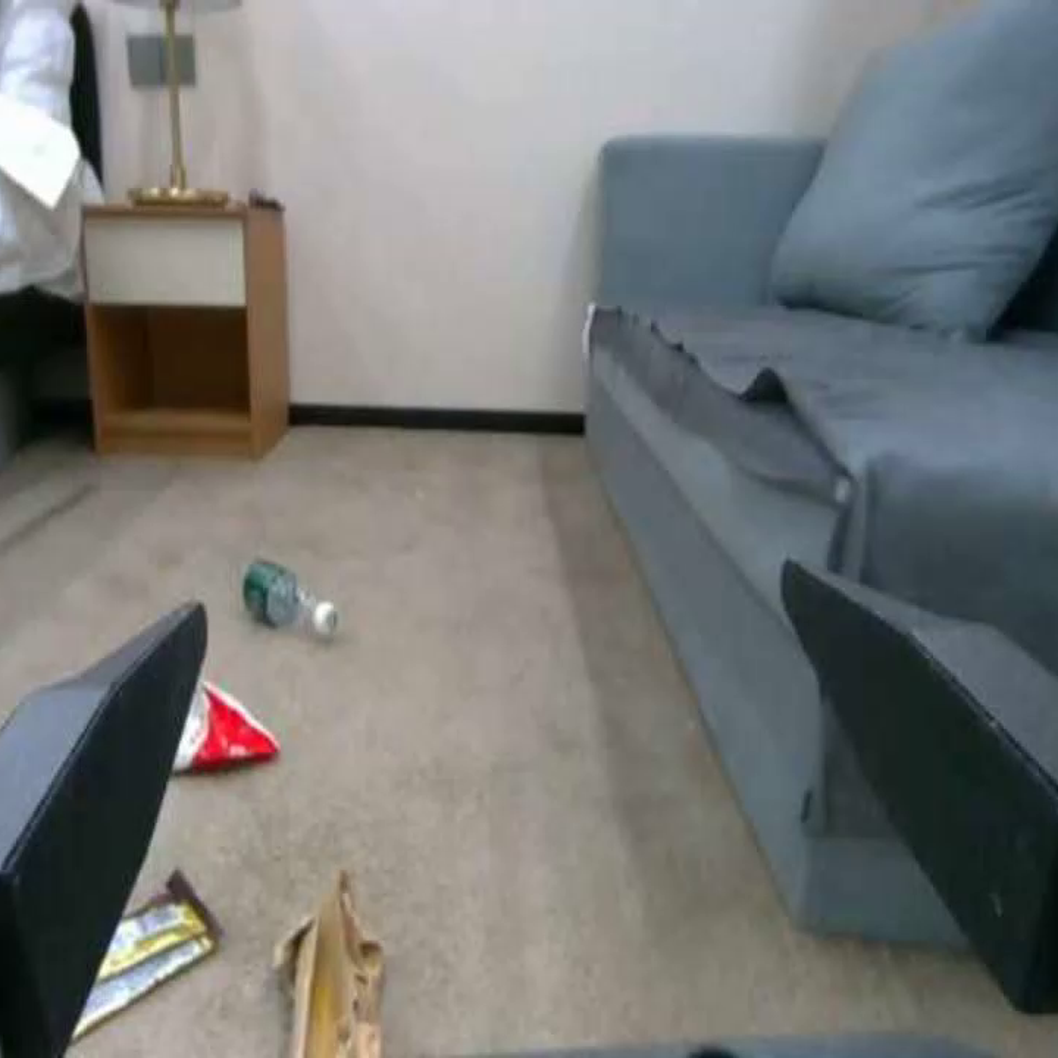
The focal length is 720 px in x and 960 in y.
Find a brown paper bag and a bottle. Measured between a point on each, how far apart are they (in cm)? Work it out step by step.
Brown paper bag: at (329, 960), depth ≈ 48.4 cm
Bottle: at (275, 597), depth ≈ 99.0 cm
Difference in the image plane ≈ 20.8 cm
Depth difference = 99.0 - 48.4 = 50.6 cm
Straight-line distance = √(difference in the image plane² + depth difference²) = √(20.8² + 50.6²) = 54.7 cm
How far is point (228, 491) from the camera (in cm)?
151.7
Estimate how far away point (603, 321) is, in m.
1.408
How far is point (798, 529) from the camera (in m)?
0.531
